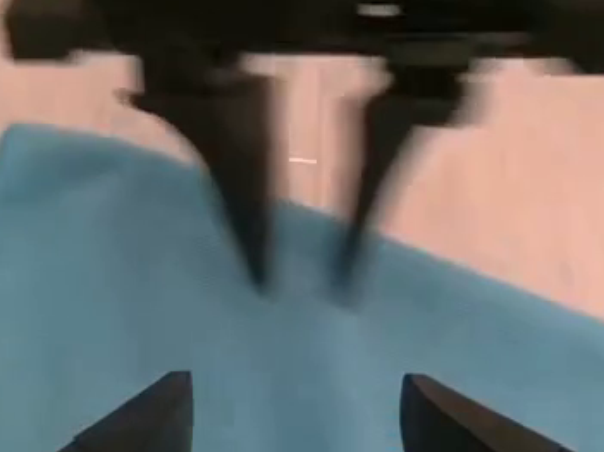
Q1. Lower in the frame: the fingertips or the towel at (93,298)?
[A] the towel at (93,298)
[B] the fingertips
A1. [B]

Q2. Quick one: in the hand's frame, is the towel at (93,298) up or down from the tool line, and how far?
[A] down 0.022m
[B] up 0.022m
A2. [A]

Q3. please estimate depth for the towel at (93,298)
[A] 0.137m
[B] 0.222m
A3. [B]

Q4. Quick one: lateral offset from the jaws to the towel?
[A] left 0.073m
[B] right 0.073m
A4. [A]

